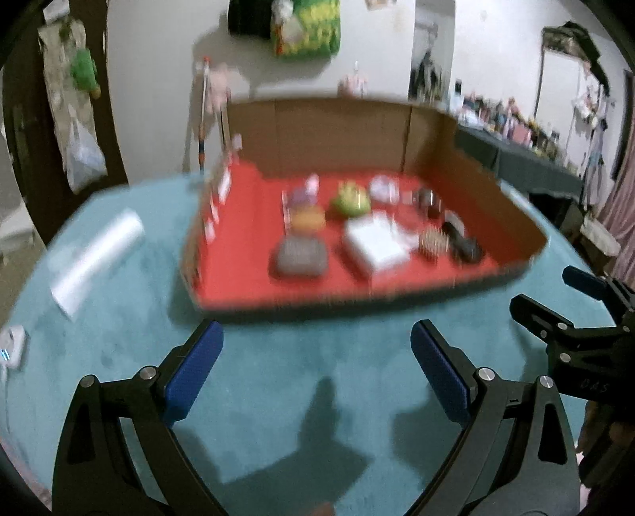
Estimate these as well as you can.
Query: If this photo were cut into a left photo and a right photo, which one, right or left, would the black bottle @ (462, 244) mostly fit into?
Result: right
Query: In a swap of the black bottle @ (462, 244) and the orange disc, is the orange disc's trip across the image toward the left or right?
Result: right
